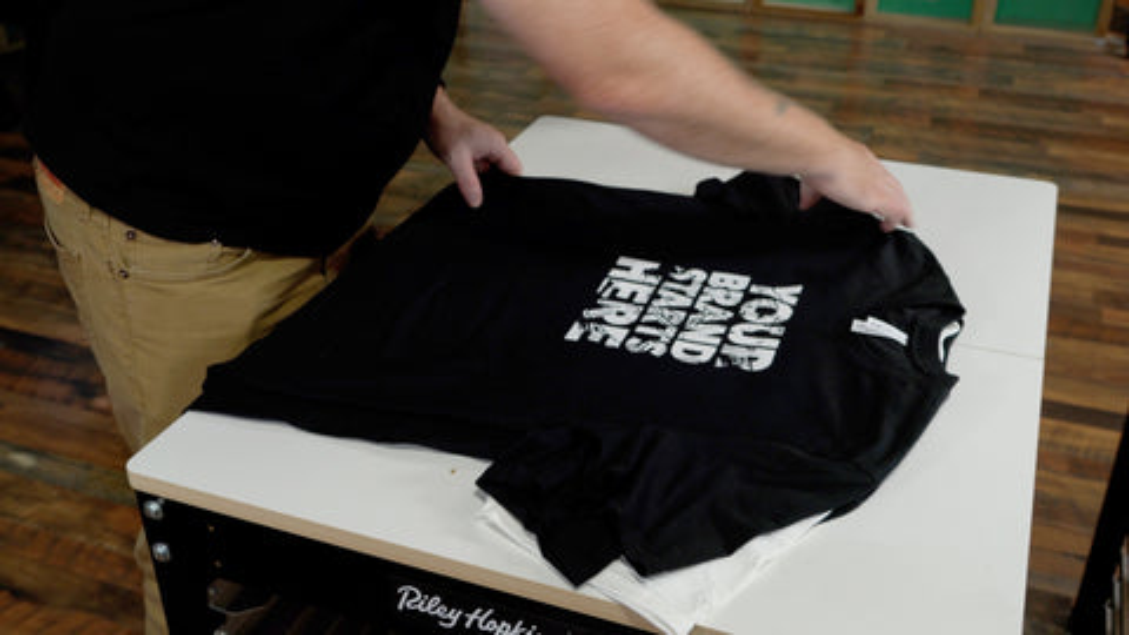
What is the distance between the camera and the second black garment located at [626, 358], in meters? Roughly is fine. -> 1.4m
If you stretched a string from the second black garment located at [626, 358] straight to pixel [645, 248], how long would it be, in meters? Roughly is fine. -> 0.2m
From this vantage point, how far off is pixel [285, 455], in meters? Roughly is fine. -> 1.4m
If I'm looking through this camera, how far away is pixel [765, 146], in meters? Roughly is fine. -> 1.4m
